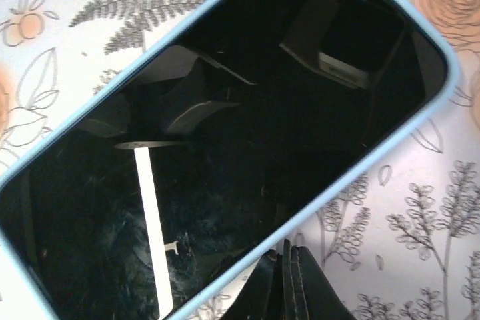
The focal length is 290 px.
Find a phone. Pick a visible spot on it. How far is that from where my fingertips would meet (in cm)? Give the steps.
Where the fingertips would meet: at (288, 264), depth ≈ 9.5 cm
Phone: at (284, 87), depth ≈ 9.8 cm
Ahead = object depth − fingertip depth = 9.8 − 9.5 = 0.3 cm
Right of the fingertips ≈ -0.1 cm
Down from the fingertips ≈ -6.0 cm
Distance = √(ahead² + right² + down²) = √(0.3² + (-0.1)² + (-6.0)²) = 6.0 cm
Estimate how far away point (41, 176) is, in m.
0.105
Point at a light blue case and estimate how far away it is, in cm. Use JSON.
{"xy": [439, 100], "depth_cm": 9.4}
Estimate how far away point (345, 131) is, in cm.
9.5
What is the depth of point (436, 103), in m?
0.094
